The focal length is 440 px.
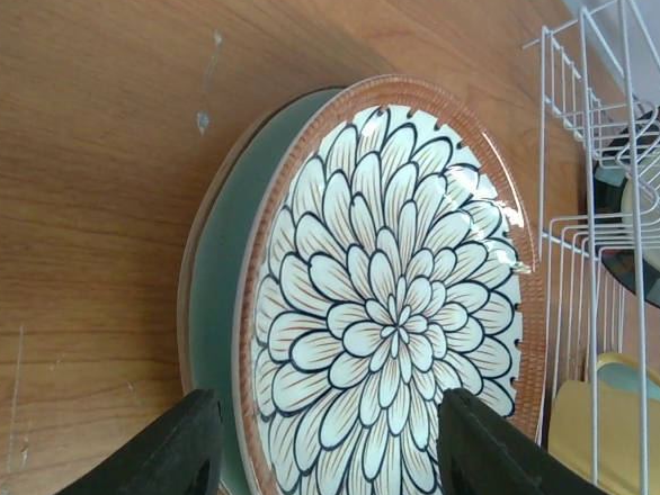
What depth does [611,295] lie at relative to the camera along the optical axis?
0.53 meters

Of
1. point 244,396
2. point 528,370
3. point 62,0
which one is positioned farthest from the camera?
point 528,370

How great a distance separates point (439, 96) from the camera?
18.8cm

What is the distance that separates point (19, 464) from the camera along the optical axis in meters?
0.11

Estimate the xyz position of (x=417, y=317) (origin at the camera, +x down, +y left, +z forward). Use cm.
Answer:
(3.4, -4.2, 21.1)

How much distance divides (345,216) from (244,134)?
2.00 inches

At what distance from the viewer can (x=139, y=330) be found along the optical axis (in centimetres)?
13.8

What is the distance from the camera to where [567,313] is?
418 mm

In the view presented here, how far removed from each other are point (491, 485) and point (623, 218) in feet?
1.51

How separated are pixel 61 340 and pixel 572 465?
1.144ft

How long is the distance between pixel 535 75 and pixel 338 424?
0.38m

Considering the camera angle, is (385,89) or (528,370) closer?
(385,89)

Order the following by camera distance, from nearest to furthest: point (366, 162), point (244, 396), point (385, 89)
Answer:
point (244, 396), point (385, 89), point (366, 162)

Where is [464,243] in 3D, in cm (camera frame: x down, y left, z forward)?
(-0.2, -7.2, 23.8)

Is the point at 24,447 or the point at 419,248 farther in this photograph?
the point at 419,248

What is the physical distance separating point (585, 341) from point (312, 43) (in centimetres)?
41.1

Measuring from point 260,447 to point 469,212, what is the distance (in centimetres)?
16.9

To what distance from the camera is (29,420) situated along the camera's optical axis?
0.12 m

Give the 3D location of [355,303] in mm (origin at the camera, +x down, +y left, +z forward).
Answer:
(23, -10, 182)

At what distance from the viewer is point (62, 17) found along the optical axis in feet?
0.42

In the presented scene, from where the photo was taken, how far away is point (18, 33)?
0.397 feet

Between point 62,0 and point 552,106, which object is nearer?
point 62,0

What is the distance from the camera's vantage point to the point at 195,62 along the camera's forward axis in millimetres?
160
